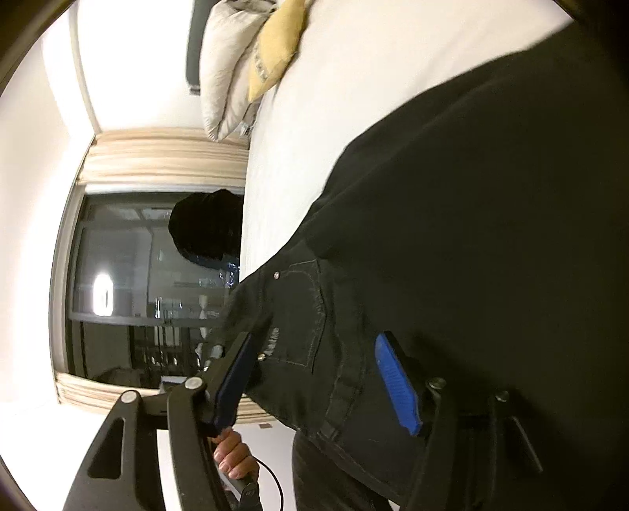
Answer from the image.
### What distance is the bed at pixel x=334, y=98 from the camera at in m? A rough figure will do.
0.25

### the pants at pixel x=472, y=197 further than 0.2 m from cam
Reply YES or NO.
NO

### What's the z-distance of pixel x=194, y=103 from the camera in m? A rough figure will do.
1.65

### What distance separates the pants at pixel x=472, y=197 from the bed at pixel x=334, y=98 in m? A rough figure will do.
0.26

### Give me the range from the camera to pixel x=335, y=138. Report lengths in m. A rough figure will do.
0.25

